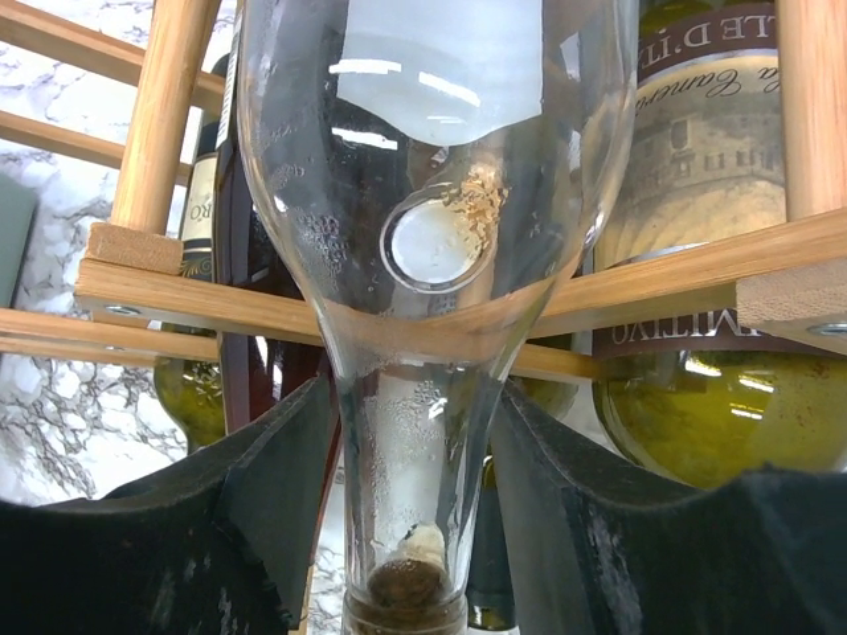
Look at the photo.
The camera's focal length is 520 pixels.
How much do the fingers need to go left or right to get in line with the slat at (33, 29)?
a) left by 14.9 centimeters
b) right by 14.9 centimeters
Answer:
a
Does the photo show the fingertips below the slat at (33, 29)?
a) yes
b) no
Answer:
a
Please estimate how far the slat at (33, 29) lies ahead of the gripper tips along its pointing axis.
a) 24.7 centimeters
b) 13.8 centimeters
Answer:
b
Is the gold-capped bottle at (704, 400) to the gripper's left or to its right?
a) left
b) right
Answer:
b
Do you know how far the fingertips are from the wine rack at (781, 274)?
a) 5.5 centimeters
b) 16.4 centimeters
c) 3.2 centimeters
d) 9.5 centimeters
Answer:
d
